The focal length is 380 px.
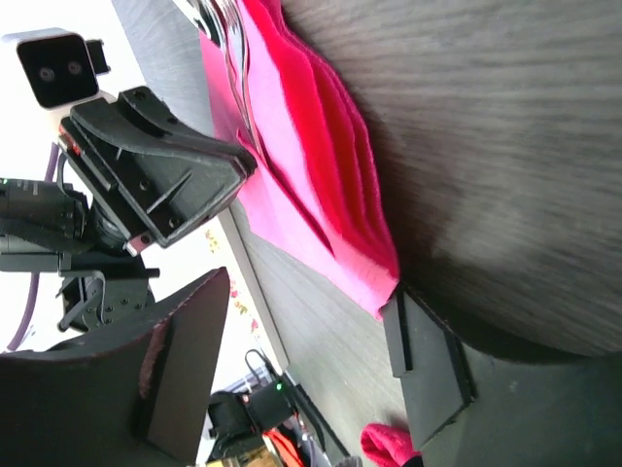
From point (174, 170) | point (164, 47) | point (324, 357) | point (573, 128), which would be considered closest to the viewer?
point (573, 128)

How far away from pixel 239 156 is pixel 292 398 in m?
0.466

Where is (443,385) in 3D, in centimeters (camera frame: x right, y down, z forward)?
(2.9, 3.4, 8.5)

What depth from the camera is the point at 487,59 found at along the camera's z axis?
77 mm

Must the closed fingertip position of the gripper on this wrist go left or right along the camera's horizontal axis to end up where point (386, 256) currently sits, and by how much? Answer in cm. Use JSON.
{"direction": "right", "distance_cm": 2.8}

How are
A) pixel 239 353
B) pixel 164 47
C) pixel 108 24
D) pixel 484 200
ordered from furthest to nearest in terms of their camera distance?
pixel 239 353, pixel 108 24, pixel 164 47, pixel 484 200

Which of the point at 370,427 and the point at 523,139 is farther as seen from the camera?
the point at 370,427

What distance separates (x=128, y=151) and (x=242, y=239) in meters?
0.198

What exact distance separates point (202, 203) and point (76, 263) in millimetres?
163

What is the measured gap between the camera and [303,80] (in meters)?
0.125

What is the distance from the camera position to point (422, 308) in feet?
0.333

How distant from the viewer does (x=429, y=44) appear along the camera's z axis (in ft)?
0.290

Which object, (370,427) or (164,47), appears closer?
(370,427)

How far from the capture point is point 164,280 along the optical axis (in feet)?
2.507

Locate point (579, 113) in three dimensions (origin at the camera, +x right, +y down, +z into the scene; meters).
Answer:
(0.047, -0.021, 0.066)

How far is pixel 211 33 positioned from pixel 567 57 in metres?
0.180

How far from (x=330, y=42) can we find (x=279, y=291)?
27.4cm

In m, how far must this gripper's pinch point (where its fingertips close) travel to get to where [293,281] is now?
0.153

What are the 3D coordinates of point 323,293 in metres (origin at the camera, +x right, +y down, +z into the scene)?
(0.007, 0.039, 0.246)

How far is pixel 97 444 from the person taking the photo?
66 mm

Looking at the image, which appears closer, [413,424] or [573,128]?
[573,128]

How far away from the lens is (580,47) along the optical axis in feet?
0.204

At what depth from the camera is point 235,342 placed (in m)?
0.900

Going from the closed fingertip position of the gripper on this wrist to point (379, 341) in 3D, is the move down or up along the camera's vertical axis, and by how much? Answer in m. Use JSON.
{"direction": "down", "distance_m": 0.037}

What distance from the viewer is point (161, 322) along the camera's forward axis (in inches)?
3.52

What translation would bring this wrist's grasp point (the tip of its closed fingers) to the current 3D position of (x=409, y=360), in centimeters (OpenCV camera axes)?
(3.2, 2.0, -3.5)

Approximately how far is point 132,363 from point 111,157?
0.651ft
